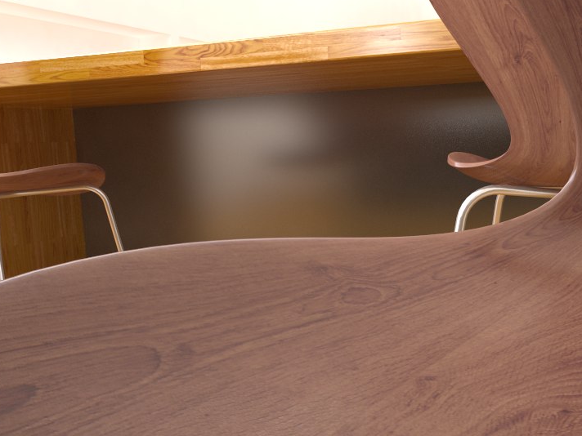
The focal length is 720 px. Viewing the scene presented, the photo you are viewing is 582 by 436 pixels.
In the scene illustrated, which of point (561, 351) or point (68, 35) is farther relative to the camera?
point (68, 35)

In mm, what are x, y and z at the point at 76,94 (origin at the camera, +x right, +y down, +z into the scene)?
(-503, -290, 1761)

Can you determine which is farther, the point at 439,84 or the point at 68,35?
the point at 68,35

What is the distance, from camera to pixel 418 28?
1.14 meters

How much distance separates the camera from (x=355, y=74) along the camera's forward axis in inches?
58.6

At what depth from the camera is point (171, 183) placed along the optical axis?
224 centimetres

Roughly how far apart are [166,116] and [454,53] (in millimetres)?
1232

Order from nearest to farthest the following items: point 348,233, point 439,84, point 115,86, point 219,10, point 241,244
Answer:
1. point 241,244
2. point 115,86
3. point 439,84
4. point 348,233
5. point 219,10

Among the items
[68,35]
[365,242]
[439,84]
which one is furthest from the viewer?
[68,35]

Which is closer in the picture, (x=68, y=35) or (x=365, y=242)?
(x=365, y=242)

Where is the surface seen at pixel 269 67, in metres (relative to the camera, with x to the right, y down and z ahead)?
(-0.04, -0.26, 1.28)

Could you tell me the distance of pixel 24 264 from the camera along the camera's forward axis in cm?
218

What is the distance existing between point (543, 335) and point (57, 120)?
227 cm

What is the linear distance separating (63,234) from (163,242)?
0.32 m

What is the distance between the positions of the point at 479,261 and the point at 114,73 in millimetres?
1243

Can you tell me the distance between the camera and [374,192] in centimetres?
196

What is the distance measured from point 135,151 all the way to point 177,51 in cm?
99

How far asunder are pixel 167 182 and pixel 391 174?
0.71 meters

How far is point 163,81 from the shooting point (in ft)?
4.88

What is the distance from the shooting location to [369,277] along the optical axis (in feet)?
0.76

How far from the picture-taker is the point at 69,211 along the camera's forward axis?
2.34 m

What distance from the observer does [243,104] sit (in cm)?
210

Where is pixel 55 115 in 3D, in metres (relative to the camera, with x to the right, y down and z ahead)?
(-0.72, -0.31, 2.30)
